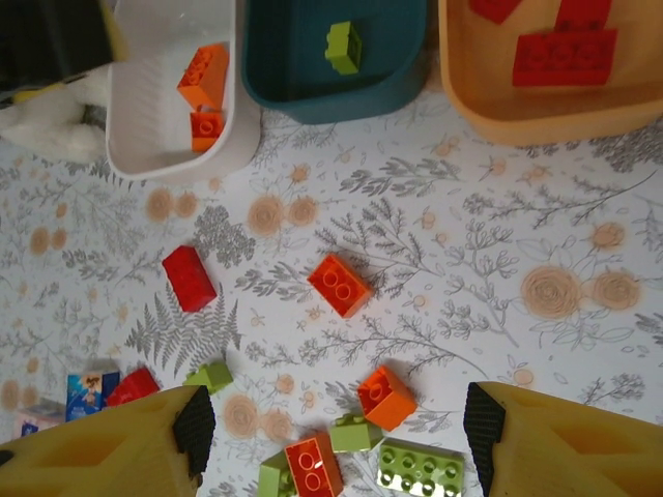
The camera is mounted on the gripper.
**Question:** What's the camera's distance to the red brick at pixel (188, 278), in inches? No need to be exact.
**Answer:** 16 inches

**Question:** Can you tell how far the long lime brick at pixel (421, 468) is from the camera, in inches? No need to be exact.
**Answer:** 12 inches

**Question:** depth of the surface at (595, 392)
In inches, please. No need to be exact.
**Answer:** 11 inches

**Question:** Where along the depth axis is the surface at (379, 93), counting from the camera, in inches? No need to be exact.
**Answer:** 12 inches

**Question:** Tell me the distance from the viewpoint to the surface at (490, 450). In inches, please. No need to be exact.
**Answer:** 3 inches

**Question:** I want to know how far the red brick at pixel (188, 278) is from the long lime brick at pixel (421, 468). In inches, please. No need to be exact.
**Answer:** 11 inches

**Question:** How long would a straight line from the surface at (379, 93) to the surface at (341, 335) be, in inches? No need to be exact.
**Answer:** 8 inches

